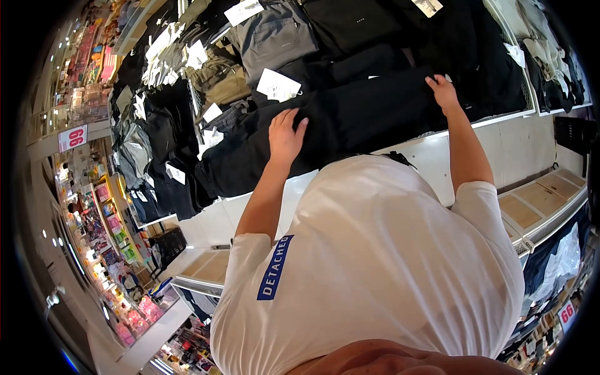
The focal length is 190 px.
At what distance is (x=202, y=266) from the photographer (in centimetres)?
155.1

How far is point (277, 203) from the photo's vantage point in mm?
475

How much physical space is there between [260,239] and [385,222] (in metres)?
0.269

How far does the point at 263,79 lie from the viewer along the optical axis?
1.630ft

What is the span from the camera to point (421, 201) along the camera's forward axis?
0.267 metres

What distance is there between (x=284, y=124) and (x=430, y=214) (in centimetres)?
39.0

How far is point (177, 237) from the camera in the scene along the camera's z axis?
6.754ft

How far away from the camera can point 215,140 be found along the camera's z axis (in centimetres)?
65.3

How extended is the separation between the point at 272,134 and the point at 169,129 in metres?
0.574

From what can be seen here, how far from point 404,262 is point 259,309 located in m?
0.192

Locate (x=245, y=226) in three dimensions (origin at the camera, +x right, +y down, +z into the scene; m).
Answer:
(-0.150, 0.097, 0.427)

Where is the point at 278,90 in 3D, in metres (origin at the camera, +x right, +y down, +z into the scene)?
(-0.089, -0.277, 0.515)

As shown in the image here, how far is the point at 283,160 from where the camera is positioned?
46.6cm

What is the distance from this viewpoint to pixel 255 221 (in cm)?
42.3

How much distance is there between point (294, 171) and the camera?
627 mm

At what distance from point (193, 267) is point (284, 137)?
72.99 inches

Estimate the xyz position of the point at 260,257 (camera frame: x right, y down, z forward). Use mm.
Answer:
(-98, 145, 357)

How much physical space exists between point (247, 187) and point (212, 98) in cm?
44.7
